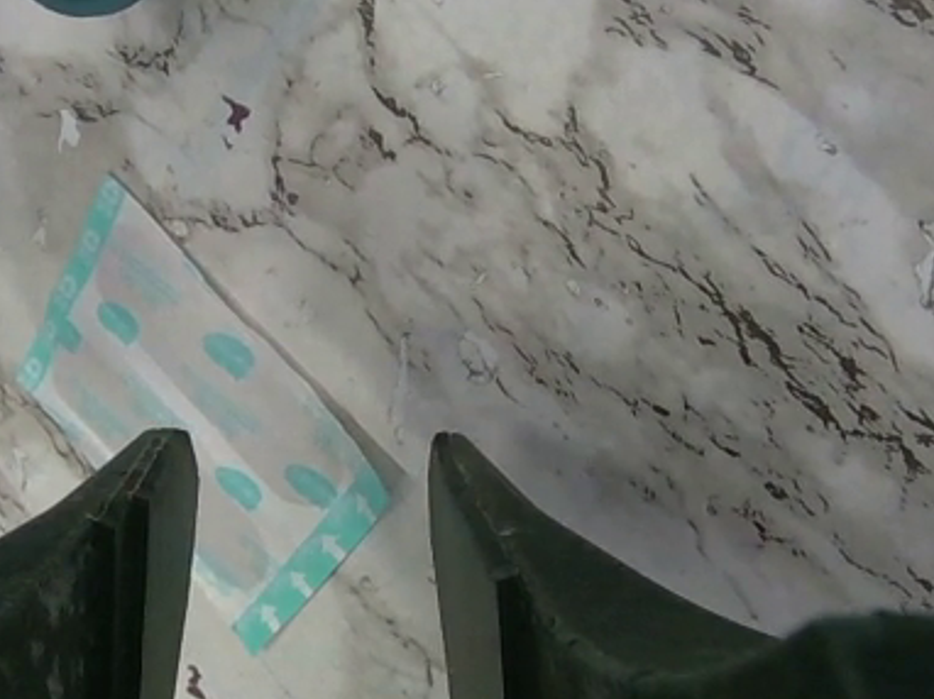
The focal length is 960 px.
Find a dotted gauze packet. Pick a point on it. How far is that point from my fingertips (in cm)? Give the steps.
Where the fingertips would meet: at (307, 455), depth ≈ 14.9 cm
Dotted gauze packet: at (138, 348), depth ≈ 20.8 cm
Forward = object depth − fingertip depth = 20.8 − 14.9 = 5.9 cm
Right of the fingertips ≈ -3.9 cm
Down from the fingertips ≈ -1.5 cm
Straight-line distance = √(forward² + right² + down²) = √(5.9² + (-3.9)² + (-1.5)²) = 7.2 cm
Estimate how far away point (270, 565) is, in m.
0.204
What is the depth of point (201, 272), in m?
0.191
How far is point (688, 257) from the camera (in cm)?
13.6
